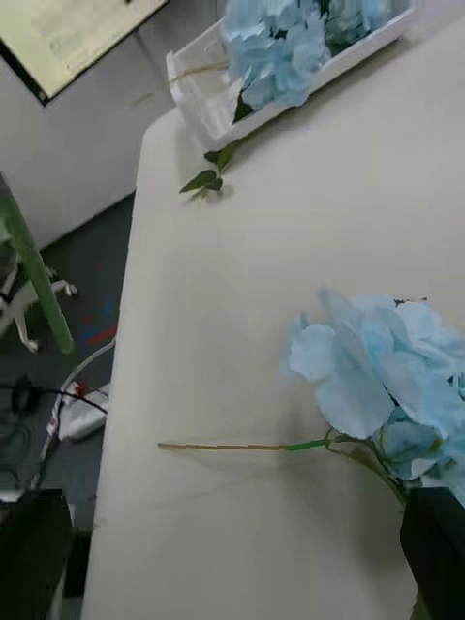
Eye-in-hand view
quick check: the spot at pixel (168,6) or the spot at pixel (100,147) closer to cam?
The spot at pixel (168,6) is closer to the camera.

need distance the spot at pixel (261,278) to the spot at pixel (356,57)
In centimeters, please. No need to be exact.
Straight line: 37 cm.

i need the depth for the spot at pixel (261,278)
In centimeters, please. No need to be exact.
Close to 42 cm.

